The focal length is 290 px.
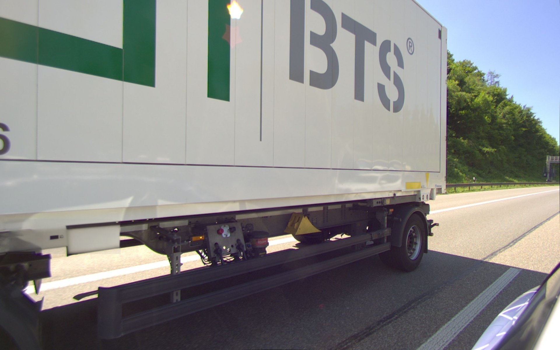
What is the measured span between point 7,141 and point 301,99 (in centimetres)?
219

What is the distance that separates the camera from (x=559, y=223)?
893cm

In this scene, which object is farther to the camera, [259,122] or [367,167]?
[367,167]

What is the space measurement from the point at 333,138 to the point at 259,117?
3.29ft

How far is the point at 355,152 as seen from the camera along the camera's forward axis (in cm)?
340

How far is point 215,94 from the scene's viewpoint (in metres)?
2.19

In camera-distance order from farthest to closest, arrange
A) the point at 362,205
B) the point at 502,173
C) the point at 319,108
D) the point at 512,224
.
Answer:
1. the point at 502,173
2. the point at 512,224
3. the point at 362,205
4. the point at 319,108

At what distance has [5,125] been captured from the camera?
4.70ft

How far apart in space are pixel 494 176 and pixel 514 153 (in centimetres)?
2736

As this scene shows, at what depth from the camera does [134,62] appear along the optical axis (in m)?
1.81

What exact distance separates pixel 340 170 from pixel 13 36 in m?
2.75

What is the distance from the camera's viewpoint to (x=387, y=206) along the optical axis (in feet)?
15.6

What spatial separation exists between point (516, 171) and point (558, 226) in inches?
2839

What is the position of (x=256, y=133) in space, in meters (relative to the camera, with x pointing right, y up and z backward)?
(-0.17, 0.31, -2.48)

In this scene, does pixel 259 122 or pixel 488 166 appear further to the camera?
pixel 488 166

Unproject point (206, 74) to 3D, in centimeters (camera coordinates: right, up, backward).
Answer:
(-51, 69, -214)

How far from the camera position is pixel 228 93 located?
2.26m

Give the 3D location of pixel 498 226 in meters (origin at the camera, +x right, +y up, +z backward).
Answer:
(6.41, -1.53, -8.37)

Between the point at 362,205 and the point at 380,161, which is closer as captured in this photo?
the point at 380,161

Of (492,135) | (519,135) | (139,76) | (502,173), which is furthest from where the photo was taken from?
(519,135)

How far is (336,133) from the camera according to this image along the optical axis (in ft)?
10.4

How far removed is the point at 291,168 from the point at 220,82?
0.99 m

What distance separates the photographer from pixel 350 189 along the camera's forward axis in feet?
10.9
